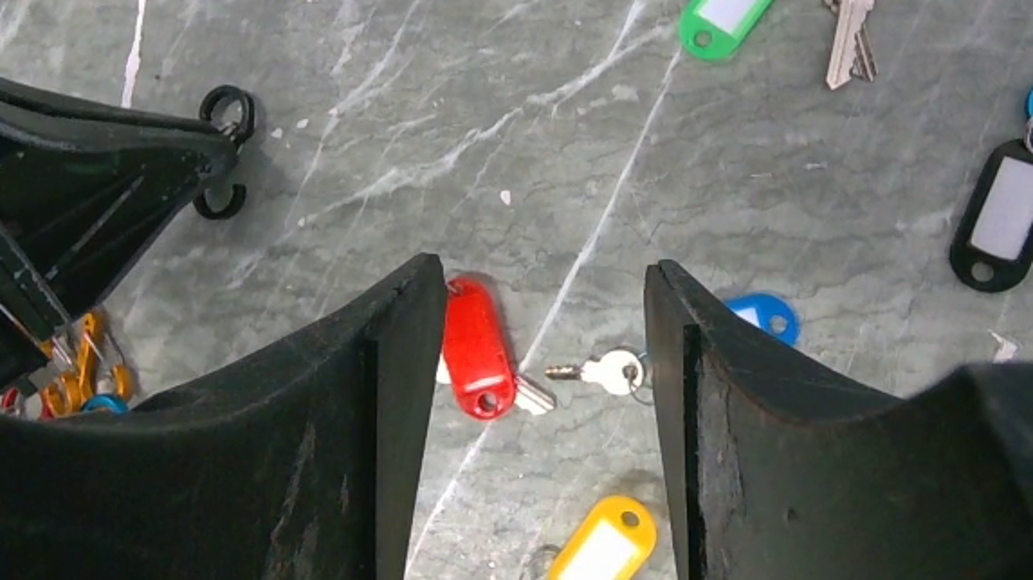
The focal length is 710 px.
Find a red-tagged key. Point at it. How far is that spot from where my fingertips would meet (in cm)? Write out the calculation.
Where the fingertips would meet: pixel (555, 266), depth ≈ 14.9 cm
Red-tagged key: pixel (482, 379), depth ≈ 24.0 cm
Ahead = object depth - fingertip depth = 24.0 - 14.9 = 9.1 cm
Right of the fingertips ≈ -2.7 cm
Down from the fingertips ≈ 4.9 cm
Total distance = √(ahead² + right² + down²) = √(9.1² + (-2.7)² + 4.9²) = 10.7 cm
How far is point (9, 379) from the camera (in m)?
0.190
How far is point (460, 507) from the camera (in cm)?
24.3
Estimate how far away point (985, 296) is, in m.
0.216
